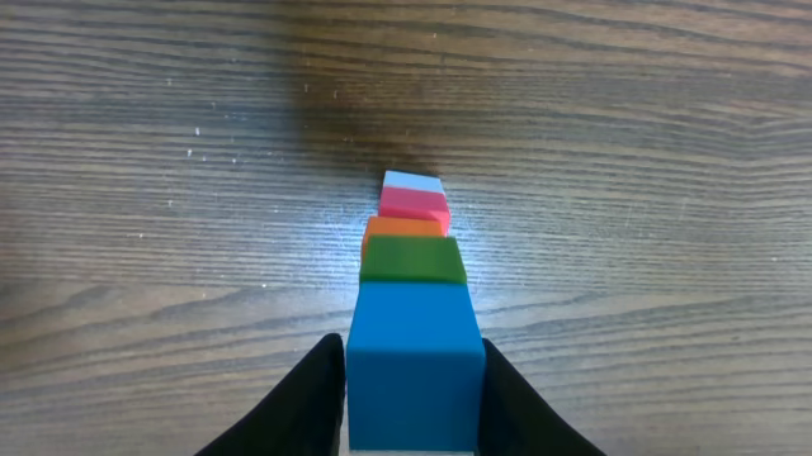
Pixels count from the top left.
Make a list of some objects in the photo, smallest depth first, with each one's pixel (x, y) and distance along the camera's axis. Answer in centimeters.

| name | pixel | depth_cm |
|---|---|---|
| green block | [387, 257] | 10.9 |
| orange block | [418, 228] | 13.2 |
| pink block | [395, 202] | 15.3 |
| light blue block | [392, 179] | 18.4 |

